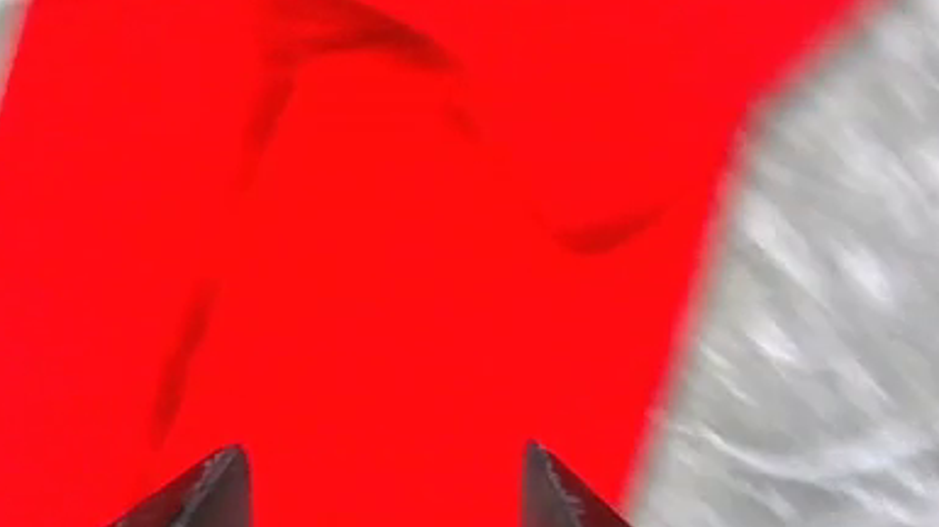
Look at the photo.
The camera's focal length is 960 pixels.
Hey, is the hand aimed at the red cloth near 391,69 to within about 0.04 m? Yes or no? No
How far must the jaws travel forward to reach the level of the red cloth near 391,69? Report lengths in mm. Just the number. 194
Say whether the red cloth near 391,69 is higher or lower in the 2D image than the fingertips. Higher
